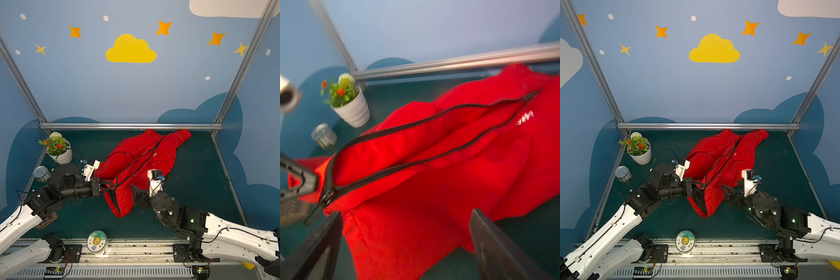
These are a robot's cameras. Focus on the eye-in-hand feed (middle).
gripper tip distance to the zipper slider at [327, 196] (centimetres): 10.1
